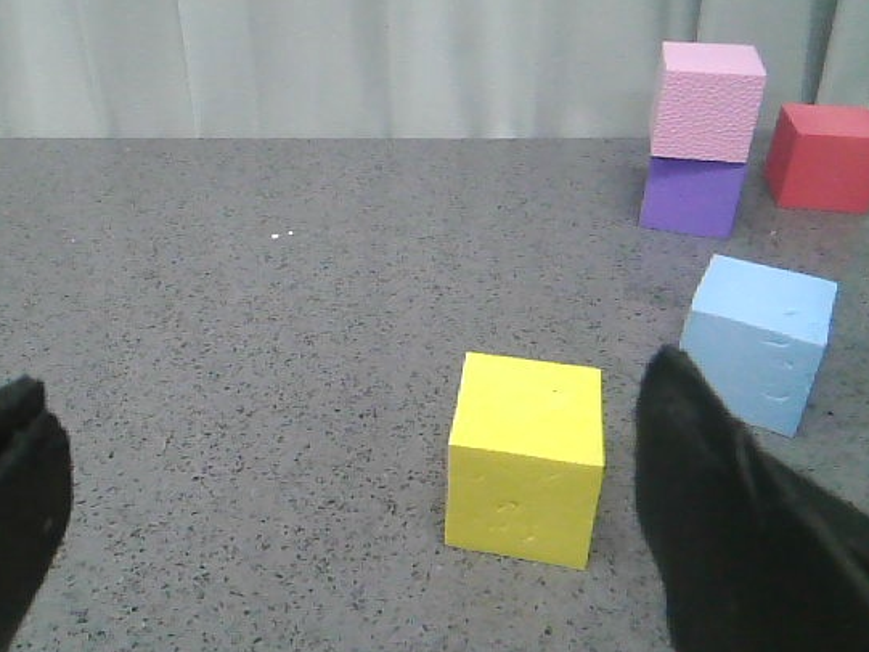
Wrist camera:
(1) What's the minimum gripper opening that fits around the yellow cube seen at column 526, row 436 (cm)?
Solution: I'd estimate 5.9cm.
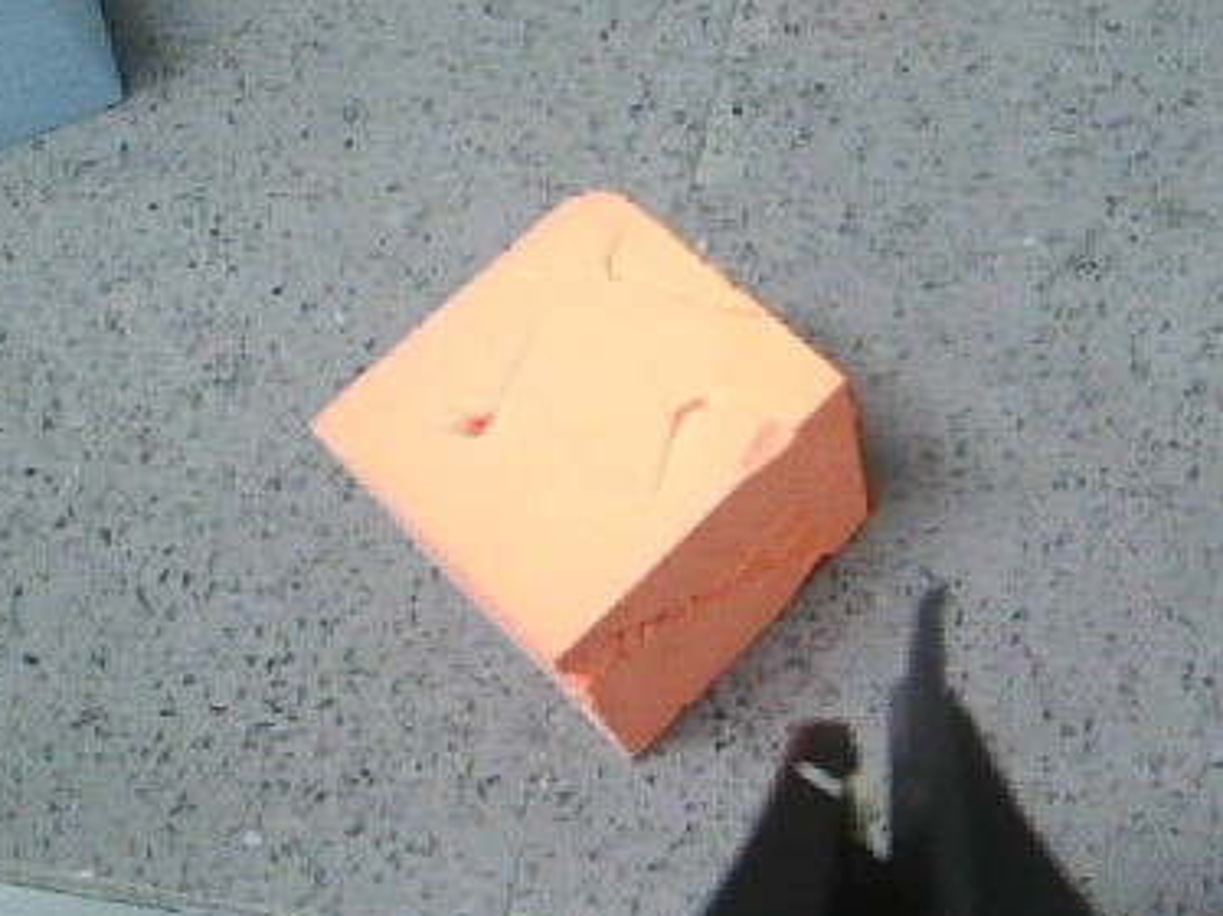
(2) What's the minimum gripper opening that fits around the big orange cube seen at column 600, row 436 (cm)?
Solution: I'd estimate 7.9cm.
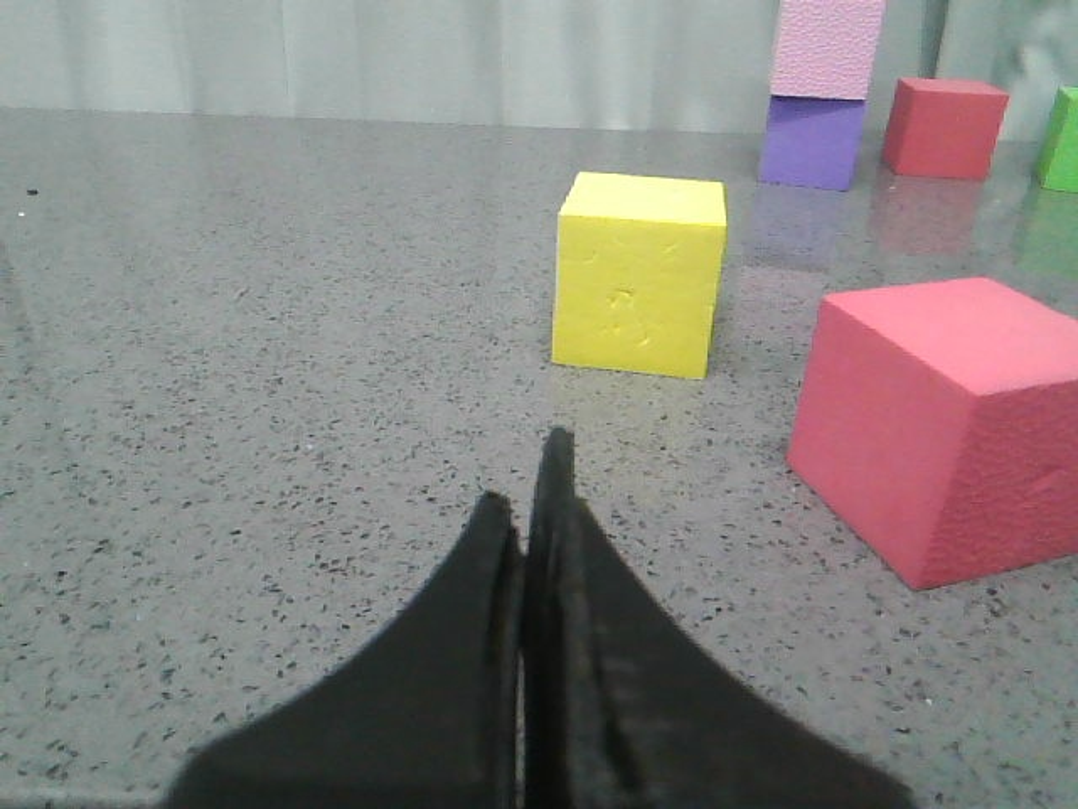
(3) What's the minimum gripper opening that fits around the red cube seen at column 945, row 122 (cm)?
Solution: I'd estimate 7.7cm.
